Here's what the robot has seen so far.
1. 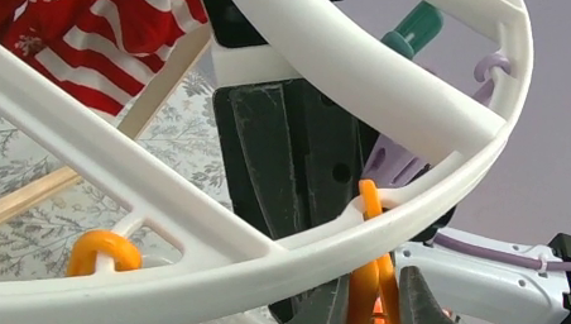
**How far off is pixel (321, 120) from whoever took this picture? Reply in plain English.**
The distance between the lens and pixel (321, 120) is 23.2cm.

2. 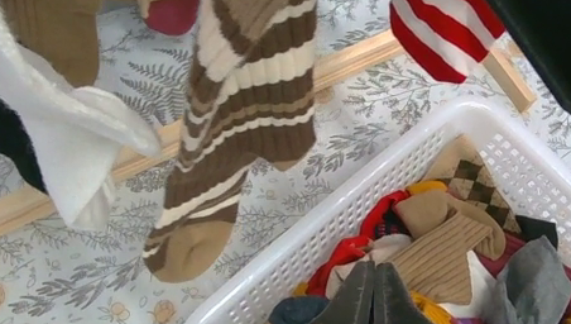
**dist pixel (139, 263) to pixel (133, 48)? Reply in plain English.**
Pixel (139, 263) and pixel (133, 48) sit about 23.0cm from each other.

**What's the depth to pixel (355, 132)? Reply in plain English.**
The estimated depth of pixel (355, 132) from the camera is 57.9cm.

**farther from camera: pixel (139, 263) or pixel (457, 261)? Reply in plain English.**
In terms of distance to the camera, between pixel (139, 263) and pixel (457, 261) the larger belongs to pixel (139, 263).

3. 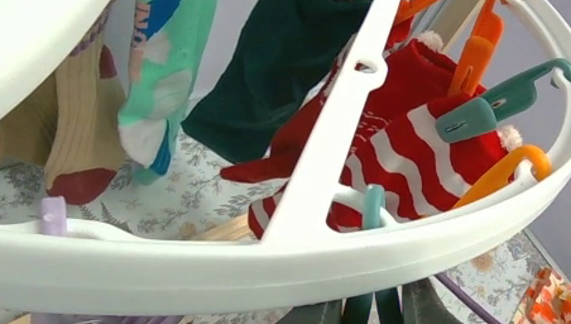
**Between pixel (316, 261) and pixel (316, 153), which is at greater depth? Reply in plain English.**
Out of pixel (316, 261) and pixel (316, 153), the one further from the camera is pixel (316, 153).

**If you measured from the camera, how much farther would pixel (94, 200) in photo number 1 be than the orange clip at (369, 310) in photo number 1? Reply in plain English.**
The depth of pixel (94, 200) in photo number 1 exceeds that of the orange clip at (369, 310) in photo number 1 by 55.3cm.

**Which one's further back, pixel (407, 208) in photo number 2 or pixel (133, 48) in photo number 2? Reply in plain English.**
Between pixel (407, 208) in photo number 2 and pixel (133, 48) in photo number 2, the greater distance from the camera belongs to pixel (133, 48) in photo number 2.

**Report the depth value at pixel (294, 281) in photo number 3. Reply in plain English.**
The z-distance from the camera to pixel (294, 281) in photo number 3 is 10.7cm.

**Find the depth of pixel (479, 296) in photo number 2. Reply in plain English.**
Pixel (479, 296) in photo number 2 lies at roughly 44.5cm from the camera.

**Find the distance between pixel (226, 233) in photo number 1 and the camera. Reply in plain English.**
As far as I can tell, pixel (226, 233) in photo number 1 is 11.2cm from the camera.

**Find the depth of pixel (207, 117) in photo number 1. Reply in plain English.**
The distance from the camera to pixel (207, 117) in photo number 1 is 87.5cm.

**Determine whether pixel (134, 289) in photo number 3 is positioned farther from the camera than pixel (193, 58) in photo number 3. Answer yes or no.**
no

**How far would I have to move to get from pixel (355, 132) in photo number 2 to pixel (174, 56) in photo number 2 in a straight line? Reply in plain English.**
The 3D distance between pixel (355, 132) in photo number 2 and pixel (174, 56) in photo number 2 comes to 20.5cm.

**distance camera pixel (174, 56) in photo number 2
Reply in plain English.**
The scene depth at pixel (174, 56) in photo number 2 is 60.7cm.

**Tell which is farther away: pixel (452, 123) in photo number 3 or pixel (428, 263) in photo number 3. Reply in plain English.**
Checking pixel (452, 123) in photo number 3 against pixel (428, 263) in photo number 3, the farther from the camera turns out to be pixel (452, 123) in photo number 3.

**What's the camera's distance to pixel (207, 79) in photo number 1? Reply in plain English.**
Pixel (207, 79) in photo number 1 lies at roughly 92.2cm from the camera.

